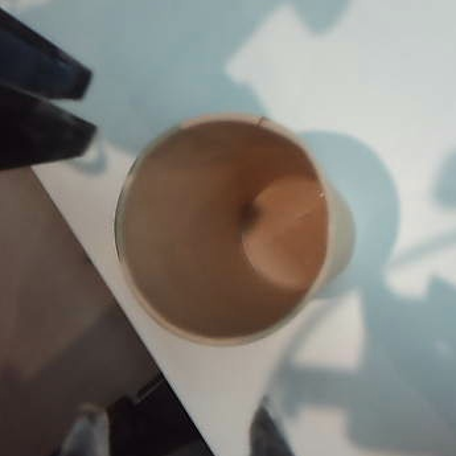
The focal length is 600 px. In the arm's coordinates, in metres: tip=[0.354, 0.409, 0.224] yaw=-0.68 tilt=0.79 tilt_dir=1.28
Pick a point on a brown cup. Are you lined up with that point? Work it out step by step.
Brown cup: at (233, 229)
Where the gripper would land, going straight down: (368, 330)
Error right in the picture ≈ -0.060 m
Error up in the picture ≈ 0.043 m
Picture right, in the arm's axes = (cos(yaw), sin(yaw)) = (cos(-0.68), sin(-0.68)) = (0.778, -0.629)
Picture up, in the arm's axes = (-sin(yaw), cos(yaw)) = (0.629, 0.778)
Move = error right * picture right + error up * picture up = -0.060 * (0.778, -0.629) + 0.043 * (0.629, 0.778) = (-0.020, 0.071) m
Target = tip + move = (0.354, 0.409) + (-0.020, 0.071) = (0.334, 0.480) m
Length of the move = sqrt((-0.020)^2 + 0.071^2) = 0.074 m
Lined up (within 0.02 m)? 0.074 >= 0.02, so no
